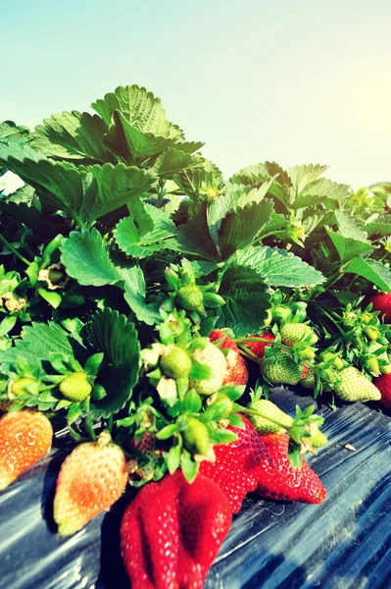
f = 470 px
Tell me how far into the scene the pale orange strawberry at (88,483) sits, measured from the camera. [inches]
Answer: ~7.3 in.
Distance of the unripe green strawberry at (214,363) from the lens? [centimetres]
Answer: ~19.9 cm.
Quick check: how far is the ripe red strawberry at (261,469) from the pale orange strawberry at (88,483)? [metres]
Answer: ~0.081 m.
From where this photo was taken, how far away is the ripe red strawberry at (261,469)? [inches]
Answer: ~8.7 in.
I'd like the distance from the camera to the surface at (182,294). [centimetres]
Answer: ~22.5 cm.
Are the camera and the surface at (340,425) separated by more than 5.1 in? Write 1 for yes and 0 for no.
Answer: 1
